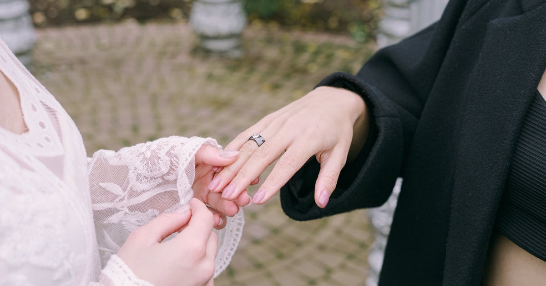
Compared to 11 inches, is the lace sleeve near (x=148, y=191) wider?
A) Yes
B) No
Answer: B) No
